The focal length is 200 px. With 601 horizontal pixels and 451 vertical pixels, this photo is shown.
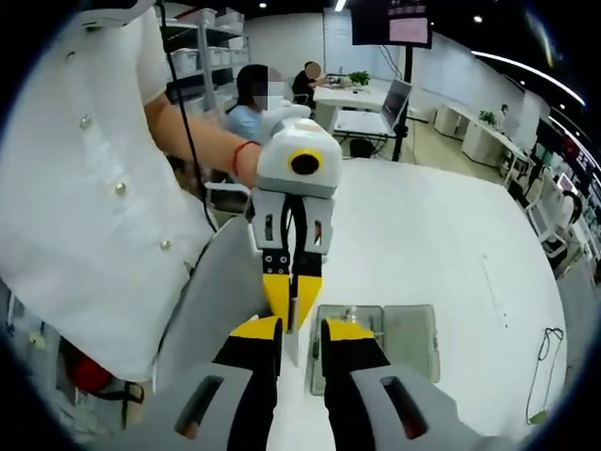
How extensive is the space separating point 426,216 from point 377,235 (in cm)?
20.0

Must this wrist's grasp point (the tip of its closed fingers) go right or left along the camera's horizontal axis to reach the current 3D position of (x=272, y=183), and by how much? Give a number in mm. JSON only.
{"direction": "left", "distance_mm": 29}

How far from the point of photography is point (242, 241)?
0.348 metres

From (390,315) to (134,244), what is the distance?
39.4 cm

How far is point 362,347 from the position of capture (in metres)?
0.073

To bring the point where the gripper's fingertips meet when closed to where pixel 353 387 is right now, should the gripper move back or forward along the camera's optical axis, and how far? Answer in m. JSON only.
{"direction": "back", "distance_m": 0.076}

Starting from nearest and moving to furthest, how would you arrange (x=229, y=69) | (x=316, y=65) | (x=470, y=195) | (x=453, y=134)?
(x=470, y=195) < (x=229, y=69) < (x=316, y=65) < (x=453, y=134)

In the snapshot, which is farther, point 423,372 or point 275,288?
point 423,372

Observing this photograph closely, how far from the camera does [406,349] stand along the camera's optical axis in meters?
0.270

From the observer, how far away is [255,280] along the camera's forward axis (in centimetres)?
37.1

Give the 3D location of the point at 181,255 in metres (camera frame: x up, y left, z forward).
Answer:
(-0.032, 0.148, 0.214)

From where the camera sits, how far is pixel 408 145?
2.668 metres

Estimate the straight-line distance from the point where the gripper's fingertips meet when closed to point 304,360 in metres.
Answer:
0.237

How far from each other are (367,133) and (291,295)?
2.492 ft

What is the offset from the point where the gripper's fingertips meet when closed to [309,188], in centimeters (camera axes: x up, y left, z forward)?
(9.9, -0.4, 5.2)

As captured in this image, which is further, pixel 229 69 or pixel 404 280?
pixel 229 69

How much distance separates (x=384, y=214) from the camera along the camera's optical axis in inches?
20.81

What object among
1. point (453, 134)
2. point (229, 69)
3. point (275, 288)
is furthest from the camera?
point (453, 134)

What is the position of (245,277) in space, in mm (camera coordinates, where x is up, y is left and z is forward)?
(-89, 102, 348)

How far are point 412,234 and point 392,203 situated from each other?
0.129 m

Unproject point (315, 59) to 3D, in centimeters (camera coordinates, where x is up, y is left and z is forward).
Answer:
(378.0, -31.7, 321.2)

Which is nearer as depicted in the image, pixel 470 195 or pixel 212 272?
pixel 212 272

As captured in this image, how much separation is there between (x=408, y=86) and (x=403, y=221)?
57.3cm

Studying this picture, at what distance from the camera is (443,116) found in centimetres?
299.4

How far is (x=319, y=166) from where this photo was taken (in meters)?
0.154

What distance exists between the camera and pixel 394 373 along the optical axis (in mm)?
52
